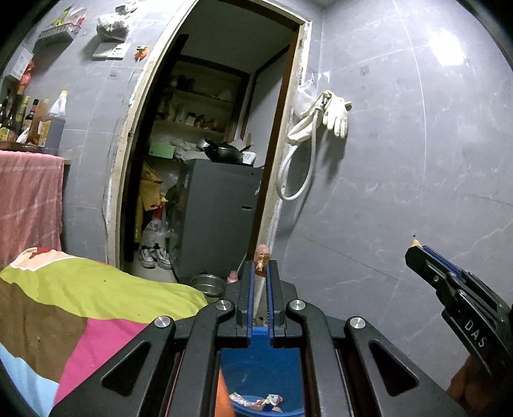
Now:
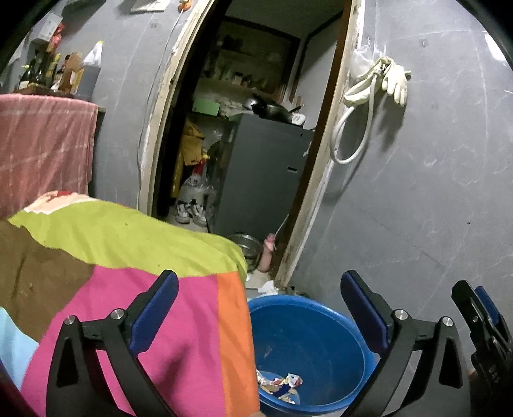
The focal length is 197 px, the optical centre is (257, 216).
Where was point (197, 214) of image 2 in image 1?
[161, 257]
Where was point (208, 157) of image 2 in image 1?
[167, 201]
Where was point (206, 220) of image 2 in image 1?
[170, 263]
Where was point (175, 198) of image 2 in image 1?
[138, 243]
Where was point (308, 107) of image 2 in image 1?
[258, 145]
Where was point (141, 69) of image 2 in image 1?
[102, 122]
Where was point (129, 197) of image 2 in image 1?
[98, 249]
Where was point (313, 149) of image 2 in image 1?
[263, 188]
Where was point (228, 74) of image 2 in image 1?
[182, 115]
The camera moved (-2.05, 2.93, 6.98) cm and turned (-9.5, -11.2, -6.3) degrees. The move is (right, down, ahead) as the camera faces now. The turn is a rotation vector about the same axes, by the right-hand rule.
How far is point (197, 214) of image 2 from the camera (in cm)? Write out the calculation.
In image 1: (161, 257)
Lens distortion: too large to triangulate
Depth ≈ 148.5 cm
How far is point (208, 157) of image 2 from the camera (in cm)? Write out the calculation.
In image 1: (167, 201)
Lens distortion: too large to triangulate
Depth ≈ 157.2 cm
